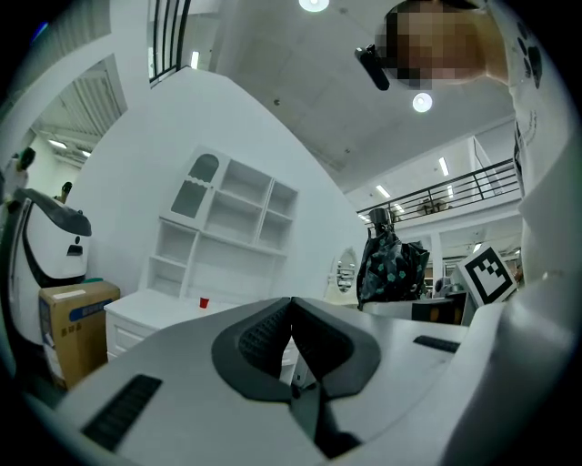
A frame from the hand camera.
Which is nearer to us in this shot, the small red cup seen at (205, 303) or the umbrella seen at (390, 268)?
umbrella
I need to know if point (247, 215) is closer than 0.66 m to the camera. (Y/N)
N
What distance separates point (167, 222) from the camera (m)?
0.770
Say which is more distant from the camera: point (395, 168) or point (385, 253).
point (395, 168)
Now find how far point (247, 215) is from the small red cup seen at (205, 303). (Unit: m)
0.865
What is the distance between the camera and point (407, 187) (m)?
5.042
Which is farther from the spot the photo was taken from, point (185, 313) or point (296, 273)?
point (296, 273)
